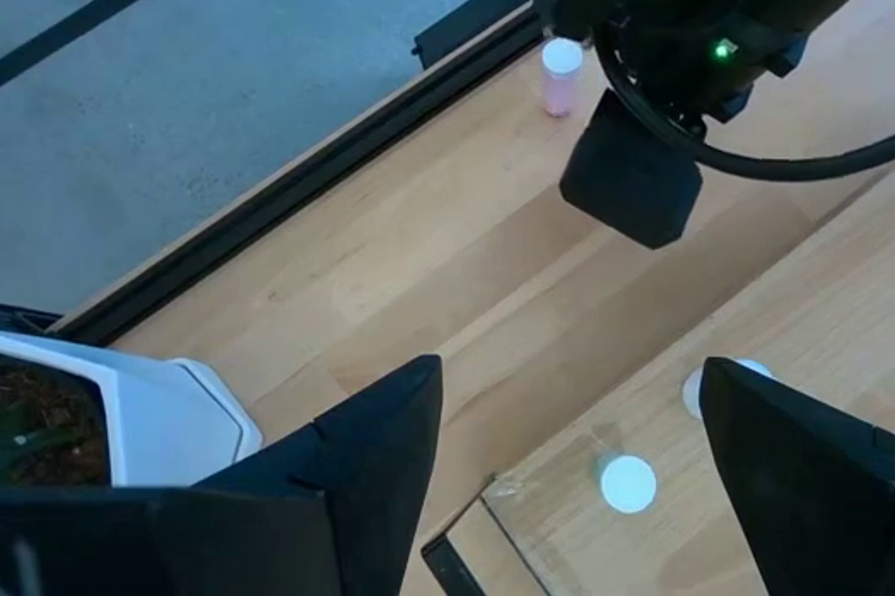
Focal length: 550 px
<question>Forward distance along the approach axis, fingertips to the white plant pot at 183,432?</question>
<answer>about 15.5cm</answer>
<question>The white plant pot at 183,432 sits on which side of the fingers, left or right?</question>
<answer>left</answer>
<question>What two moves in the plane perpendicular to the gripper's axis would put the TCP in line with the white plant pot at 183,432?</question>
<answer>left by 19.3cm; down by 11.6cm</answer>
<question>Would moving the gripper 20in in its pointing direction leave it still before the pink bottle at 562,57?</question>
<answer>no</answer>
